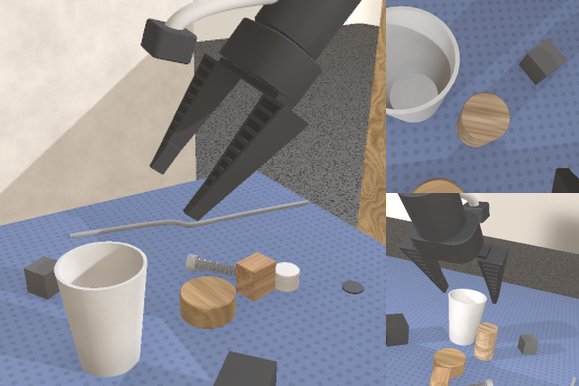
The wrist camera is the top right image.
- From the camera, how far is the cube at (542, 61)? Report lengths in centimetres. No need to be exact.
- ~26 cm.
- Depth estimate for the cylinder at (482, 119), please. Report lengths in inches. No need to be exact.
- ~8 in.
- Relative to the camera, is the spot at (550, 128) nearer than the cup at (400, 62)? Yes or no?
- No.
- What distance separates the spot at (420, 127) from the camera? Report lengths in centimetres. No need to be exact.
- ~25 cm.
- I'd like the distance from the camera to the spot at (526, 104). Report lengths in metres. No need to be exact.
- ~0.28 m.
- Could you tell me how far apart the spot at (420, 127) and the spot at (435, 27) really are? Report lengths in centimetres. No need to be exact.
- ~11 cm.
